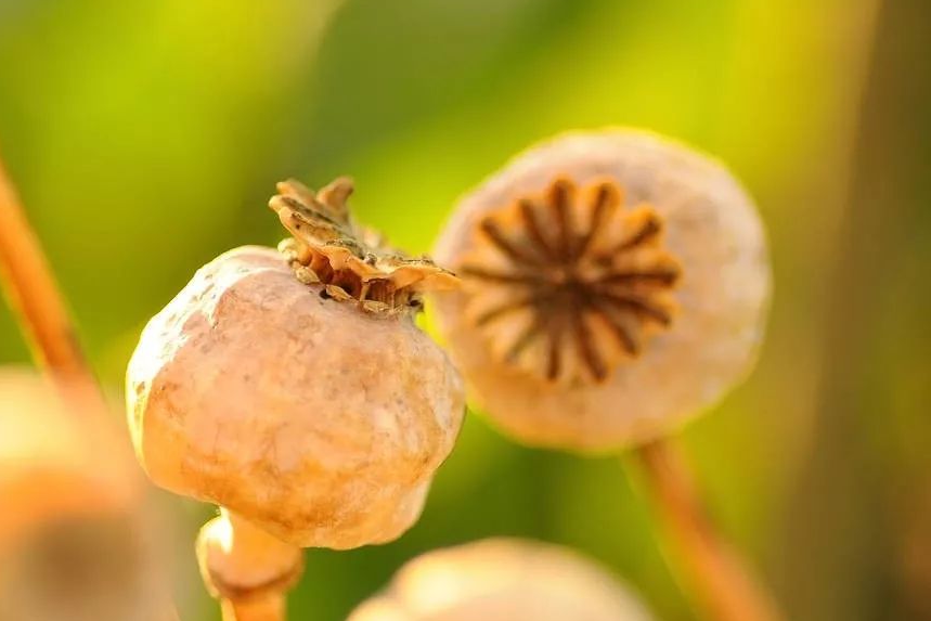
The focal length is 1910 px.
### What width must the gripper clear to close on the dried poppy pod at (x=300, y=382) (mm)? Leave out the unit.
37

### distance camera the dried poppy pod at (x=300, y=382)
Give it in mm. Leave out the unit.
209

